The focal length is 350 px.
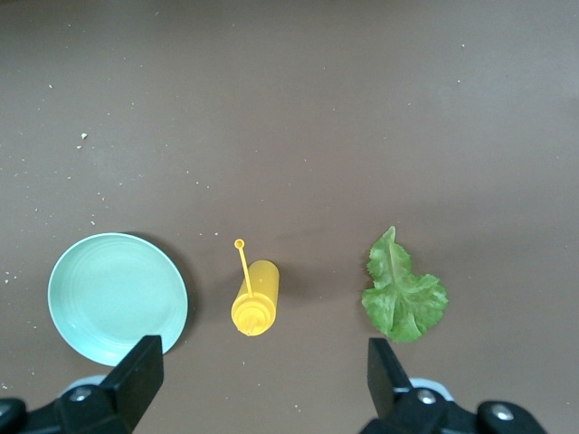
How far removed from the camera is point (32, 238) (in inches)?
19.80

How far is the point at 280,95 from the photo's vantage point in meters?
0.47

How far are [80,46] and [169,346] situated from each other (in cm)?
43.0

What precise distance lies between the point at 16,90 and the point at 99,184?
0.544ft

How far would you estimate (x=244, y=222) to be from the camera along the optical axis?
498 mm

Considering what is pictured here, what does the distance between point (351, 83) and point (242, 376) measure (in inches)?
17.93

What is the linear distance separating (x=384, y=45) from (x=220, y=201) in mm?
306

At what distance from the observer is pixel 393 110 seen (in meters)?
0.47

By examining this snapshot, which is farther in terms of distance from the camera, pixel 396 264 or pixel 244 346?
pixel 244 346

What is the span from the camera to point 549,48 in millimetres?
462

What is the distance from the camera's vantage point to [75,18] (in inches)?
18.16

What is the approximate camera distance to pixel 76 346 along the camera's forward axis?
49.7 cm

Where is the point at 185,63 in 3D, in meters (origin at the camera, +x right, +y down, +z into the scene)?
(-0.144, -0.208, 0.468)

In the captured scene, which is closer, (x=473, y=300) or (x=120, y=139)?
(x=120, y=139)

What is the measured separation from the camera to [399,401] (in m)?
0.10

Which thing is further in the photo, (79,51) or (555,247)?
(555,247)

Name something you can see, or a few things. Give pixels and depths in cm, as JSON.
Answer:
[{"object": "lettuce", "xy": [399, 296], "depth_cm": 50.0}]

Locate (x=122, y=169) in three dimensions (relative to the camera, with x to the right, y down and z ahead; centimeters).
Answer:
(-23.7, -6.9, 48.8)
